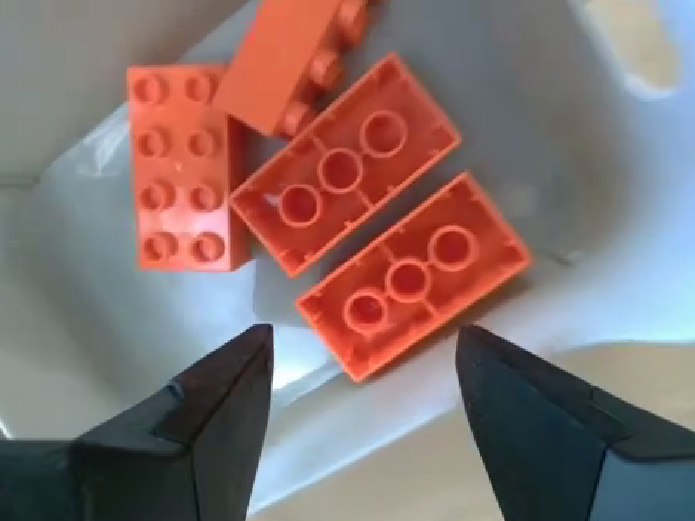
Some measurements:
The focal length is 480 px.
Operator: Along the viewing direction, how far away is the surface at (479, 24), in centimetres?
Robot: Its depth is about 15.3 centimetres.
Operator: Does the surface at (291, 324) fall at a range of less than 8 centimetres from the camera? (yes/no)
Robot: no
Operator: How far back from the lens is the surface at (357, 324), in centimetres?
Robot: About 14.9 centimetres.
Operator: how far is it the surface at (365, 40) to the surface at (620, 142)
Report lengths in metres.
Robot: Close to 0.087 metres.
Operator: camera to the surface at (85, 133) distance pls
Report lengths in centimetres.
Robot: 17.4 centimetres from the camera.
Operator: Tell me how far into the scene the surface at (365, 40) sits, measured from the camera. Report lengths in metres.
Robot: It's 0.157 metres away.
